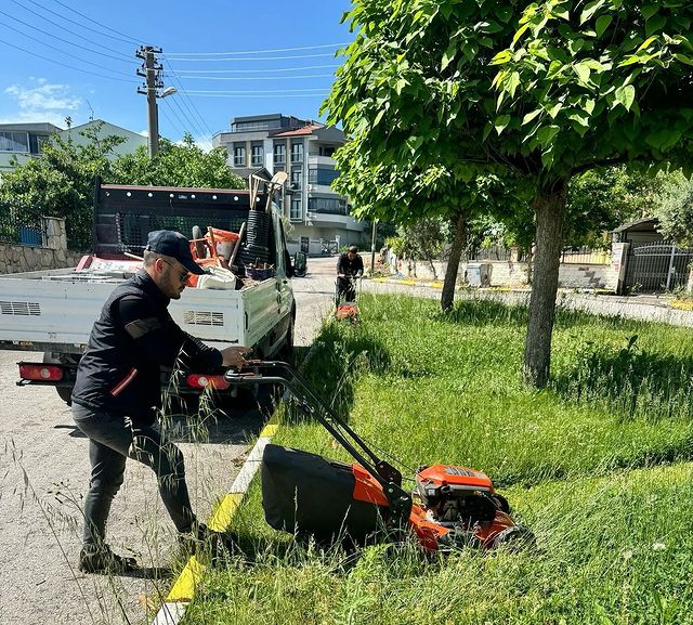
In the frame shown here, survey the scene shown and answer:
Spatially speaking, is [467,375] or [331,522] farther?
[467,375]

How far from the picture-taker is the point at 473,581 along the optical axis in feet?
7.42

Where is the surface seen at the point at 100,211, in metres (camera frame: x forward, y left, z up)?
(6.63, 3.36, 1.37)

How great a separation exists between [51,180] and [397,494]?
65.8 feet

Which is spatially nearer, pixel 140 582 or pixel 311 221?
pixel 140 582

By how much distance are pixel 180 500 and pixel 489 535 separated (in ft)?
5.69

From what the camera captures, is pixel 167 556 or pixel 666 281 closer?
pixel 167 556

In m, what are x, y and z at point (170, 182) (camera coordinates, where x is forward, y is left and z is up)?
(20.33, 7.36, 5.44)

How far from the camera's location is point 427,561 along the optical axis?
254 cm

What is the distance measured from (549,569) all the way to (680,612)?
0.54 m

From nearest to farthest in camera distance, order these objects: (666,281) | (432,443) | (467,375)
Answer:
(432,443)
(467,375)
(666,281)

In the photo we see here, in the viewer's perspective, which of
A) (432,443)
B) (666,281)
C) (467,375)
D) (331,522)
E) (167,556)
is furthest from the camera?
(666,281)

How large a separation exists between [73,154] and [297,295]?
10385 millimetres

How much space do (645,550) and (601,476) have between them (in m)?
1.38

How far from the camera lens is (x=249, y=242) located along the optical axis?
21.9 ft

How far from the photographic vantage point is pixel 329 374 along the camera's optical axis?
617 cm

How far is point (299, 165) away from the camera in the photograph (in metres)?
67.0

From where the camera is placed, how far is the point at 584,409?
4773 mm

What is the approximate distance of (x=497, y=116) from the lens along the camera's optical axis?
12.7 feet

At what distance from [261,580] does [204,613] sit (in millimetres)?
307

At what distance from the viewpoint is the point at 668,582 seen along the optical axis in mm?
2348

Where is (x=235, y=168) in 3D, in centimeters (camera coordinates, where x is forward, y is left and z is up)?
(6788, 1550, 2012)

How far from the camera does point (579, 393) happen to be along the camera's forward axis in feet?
17.4
